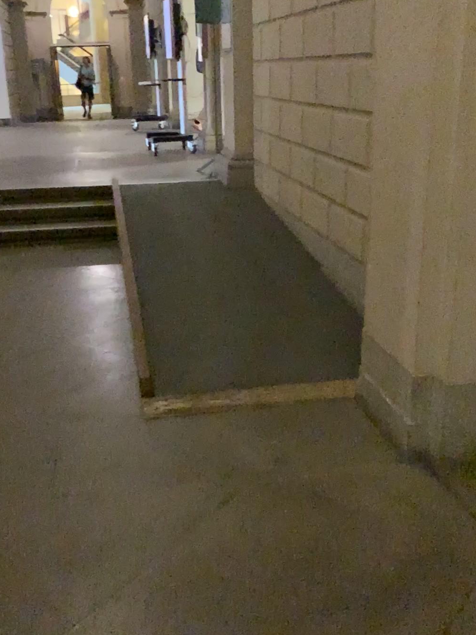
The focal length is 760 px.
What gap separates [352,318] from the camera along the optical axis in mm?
4271

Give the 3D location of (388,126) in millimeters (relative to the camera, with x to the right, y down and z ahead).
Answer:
(553, -701, 2820)

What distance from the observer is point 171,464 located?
9.44 feet

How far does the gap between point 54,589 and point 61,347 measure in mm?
2082

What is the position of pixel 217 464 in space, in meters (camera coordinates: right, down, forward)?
(-0.08, 0.56, 2.87)

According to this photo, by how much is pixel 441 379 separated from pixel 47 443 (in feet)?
5.16

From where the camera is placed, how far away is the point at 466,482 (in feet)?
8.86

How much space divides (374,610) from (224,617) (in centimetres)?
41

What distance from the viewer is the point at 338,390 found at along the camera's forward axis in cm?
345

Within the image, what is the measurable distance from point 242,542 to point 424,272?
3.76ft

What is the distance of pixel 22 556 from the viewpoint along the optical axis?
2327 mm

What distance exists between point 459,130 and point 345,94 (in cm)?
193

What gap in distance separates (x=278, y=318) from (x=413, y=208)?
5.16ft

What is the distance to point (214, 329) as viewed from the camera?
4107mm

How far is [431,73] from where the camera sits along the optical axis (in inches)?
101

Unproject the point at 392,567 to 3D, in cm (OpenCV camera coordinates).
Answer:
(46, 74, 225)

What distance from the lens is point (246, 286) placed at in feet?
15.4

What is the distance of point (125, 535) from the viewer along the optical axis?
7.99 ft
